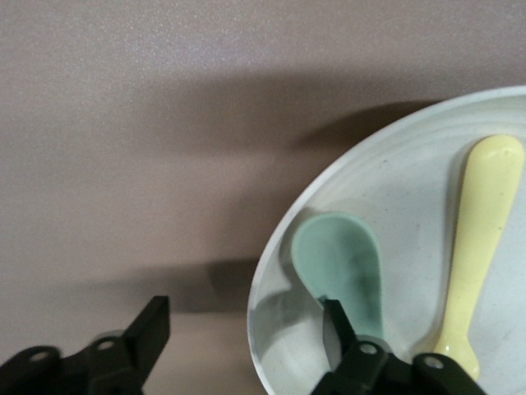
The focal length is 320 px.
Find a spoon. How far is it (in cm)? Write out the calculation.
Position in the image: (341, 263)
Edge pixels: (299, 278), (381, 273)
Span in pixels = sqrt((381 - 299)**2 + (278 - 273)**2) = 82 px
True span ~ 3.9 cm
Depth = focal length * true span / span in pixels = 320 * 3.9 / 82 = 15.2 cm
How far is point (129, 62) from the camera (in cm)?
12.1
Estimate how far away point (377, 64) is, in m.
0.12
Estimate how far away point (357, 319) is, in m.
0.16
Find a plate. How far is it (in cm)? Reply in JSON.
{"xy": [403, 189], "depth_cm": 13.8}
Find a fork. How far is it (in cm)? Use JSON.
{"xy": [481, 248], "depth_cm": 14.4}
